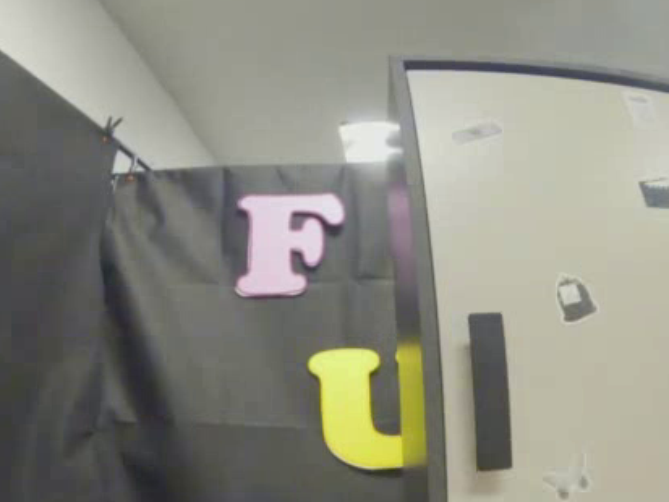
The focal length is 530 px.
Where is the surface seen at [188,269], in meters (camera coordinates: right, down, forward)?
(-0.259, 0.032, 0.906)

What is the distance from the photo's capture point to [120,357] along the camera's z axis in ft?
2.69

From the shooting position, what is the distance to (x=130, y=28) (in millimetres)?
2447

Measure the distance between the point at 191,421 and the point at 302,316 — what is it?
0.27 m

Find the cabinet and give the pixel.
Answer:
[582,400]

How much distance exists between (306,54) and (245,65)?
0.36m

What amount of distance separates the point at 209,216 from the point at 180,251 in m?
0.09

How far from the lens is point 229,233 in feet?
3.10

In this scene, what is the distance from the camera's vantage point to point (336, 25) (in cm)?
245.0

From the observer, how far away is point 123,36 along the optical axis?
233.7 cm

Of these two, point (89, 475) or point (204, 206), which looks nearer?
point (89, 475)

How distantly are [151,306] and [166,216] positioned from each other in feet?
0.68

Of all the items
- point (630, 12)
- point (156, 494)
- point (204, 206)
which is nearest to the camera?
point (156, 494)

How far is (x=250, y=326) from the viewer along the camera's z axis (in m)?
0.87

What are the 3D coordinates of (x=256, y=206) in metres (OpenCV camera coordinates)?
(-0.144, -0.098, 0.969)

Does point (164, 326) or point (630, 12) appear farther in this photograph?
point (630, 12)

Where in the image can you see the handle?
(488,389)

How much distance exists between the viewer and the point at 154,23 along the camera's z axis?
2.42m

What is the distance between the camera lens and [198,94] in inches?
118.91
